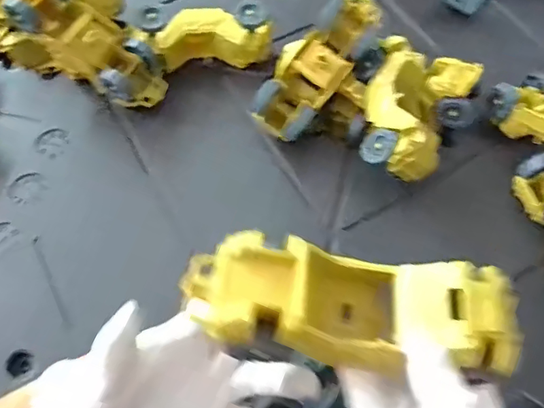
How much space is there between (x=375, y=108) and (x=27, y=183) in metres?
0.376

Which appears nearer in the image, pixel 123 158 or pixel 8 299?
pixel 8 299

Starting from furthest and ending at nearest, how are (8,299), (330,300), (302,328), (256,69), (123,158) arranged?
(256,69)
(123,158)
(8,299)
(330,300)
(302,328)

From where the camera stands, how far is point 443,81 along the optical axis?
533 millimetres

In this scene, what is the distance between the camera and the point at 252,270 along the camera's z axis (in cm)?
26.0

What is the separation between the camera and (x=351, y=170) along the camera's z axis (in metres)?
0.550

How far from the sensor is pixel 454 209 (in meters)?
0.533

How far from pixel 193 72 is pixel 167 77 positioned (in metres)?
0.032

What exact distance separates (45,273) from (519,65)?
0.598 metres

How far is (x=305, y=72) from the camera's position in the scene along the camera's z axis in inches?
20.50

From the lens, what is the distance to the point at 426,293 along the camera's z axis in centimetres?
26.9

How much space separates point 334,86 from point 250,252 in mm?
315

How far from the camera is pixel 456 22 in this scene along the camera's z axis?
0.635 m

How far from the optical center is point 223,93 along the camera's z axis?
1.901 feet

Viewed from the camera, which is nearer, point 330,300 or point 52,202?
point 330,300

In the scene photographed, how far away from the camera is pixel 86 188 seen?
1.754ft

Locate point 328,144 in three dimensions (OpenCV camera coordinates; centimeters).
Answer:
(6.3, -6.7, 56.3)

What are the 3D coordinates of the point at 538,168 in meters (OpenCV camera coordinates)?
(0.267, -0.035, 0.501)

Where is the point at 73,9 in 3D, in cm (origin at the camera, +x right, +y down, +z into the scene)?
(-20.9, -20.5, 52.2)

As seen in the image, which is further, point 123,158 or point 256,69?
point 256,69

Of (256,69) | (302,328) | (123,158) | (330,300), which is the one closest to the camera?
(302,328)

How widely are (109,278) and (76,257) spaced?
42 mm

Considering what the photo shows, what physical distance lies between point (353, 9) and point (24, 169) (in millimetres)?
394
